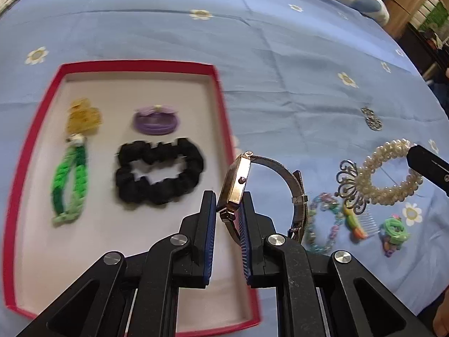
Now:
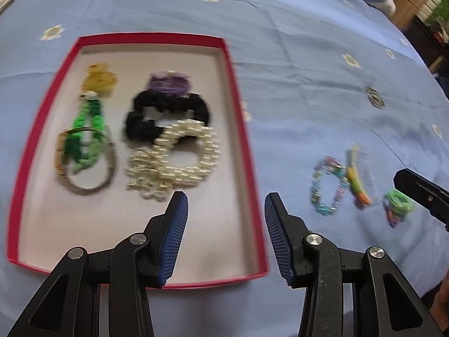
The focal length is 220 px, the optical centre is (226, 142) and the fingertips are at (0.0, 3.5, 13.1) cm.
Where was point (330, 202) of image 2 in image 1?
[324, 242]
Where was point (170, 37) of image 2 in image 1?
[157, 64]
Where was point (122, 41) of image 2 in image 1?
[107, 69]
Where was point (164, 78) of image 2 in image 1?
[151, 114]
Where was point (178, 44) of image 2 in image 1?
[165, 72]
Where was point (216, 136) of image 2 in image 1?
[207, 183]
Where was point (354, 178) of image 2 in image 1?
[350, 213]
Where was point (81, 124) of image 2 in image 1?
[66, 171]
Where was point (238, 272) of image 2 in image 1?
[232, 318]
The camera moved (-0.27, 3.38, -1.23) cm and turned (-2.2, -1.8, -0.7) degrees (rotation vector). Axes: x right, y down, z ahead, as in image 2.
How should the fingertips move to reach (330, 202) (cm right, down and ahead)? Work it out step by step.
In image 1: (324, 242)
Lens distortion: too large to triangulate
Depth ~ 21.6 cm
Right of the camera ~ 11.5 cm
Down from the camera ~ 6.6 cm
From the fingertips = (right, down, depth) - fingertips = (11.5, 6.6, 21.6) - (0.0, 3.5, 13.1) = (11.5, 3.1, 8.5) cm
Is that point where the fingertips would close? no
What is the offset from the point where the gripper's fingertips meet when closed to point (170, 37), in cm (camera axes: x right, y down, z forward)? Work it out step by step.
In image 1: (157, 64)
Lens distortion: too large to triangulate
Depth ~ 27.0 cm
Right of the camera ~ -7.6 cm
Down from the camera ~ -14.4 cm
From the fingertips = (right, down, depth) - fingertips = (-7.6, -14.4, 27.0) - (0.0, 3.5, 13.1) = (-7.6, -17.9, 13.9) cm
Is that point where the fingertips would close? no
